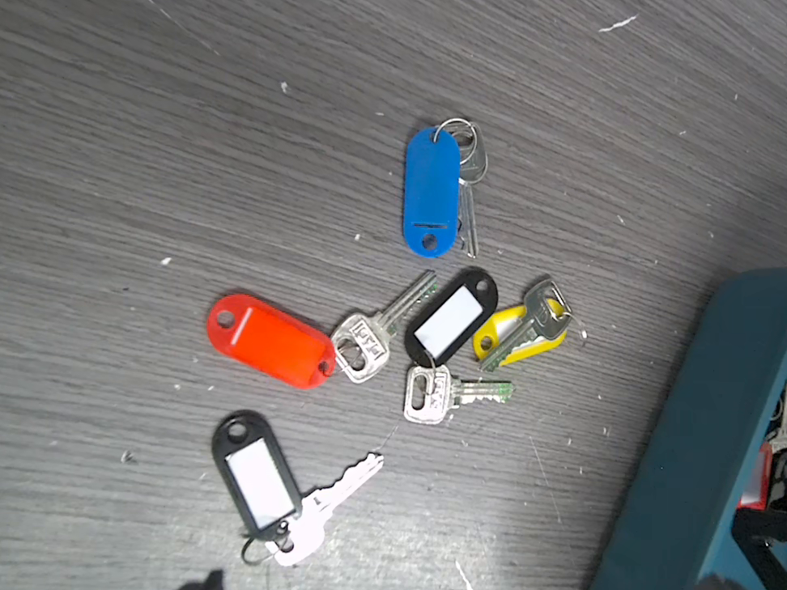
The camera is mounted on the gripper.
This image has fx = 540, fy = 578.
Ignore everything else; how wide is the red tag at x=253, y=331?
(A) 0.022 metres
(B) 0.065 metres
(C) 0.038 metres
A

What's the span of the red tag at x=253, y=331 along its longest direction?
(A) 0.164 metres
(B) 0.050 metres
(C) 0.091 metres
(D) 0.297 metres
B

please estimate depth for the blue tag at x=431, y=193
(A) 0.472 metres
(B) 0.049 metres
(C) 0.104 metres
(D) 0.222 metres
D

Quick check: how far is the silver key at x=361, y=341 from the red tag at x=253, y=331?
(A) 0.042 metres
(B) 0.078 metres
A

